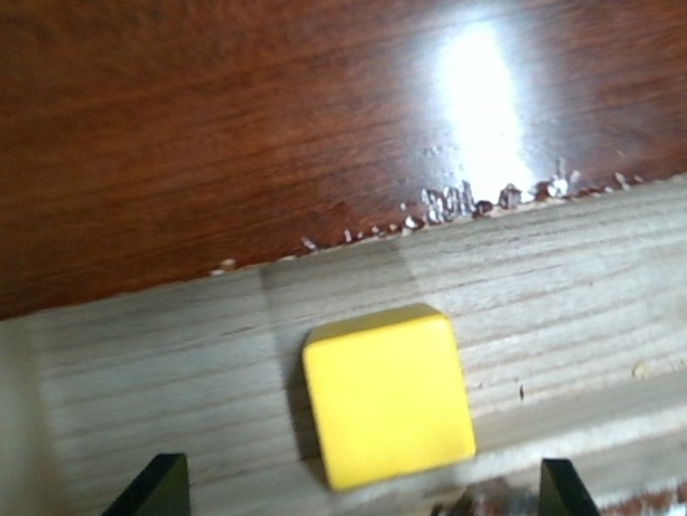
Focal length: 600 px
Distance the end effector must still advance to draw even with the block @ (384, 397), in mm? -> Close to 32mm.
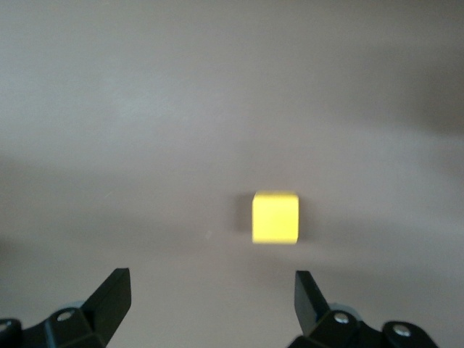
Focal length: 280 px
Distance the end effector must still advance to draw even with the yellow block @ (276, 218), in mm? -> Close to 139mm.
